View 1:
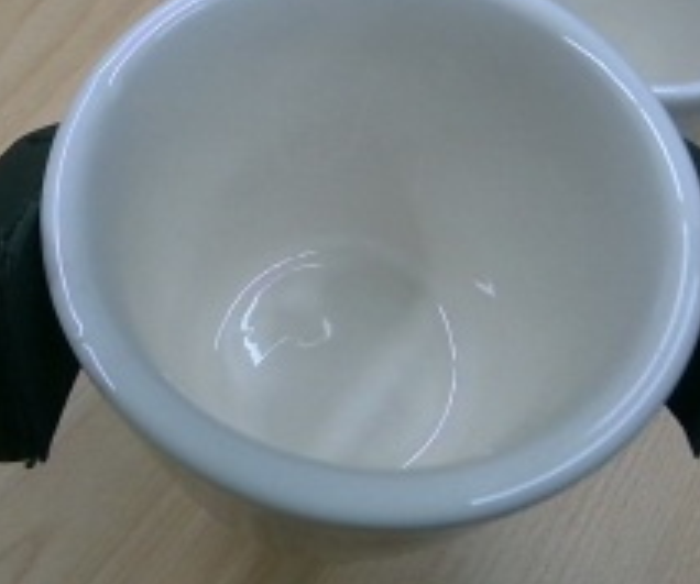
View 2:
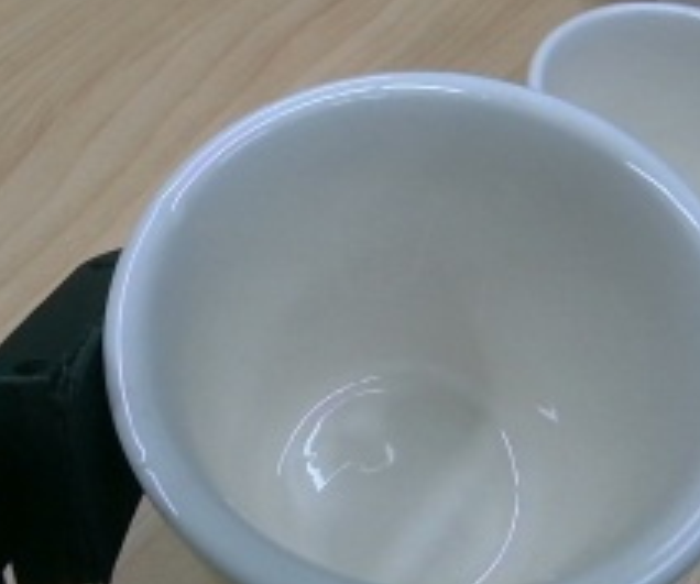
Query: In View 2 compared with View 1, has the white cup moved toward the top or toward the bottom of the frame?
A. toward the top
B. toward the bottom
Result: B
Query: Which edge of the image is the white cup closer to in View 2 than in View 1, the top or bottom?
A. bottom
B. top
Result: A
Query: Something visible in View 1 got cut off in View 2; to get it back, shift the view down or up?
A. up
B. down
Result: B
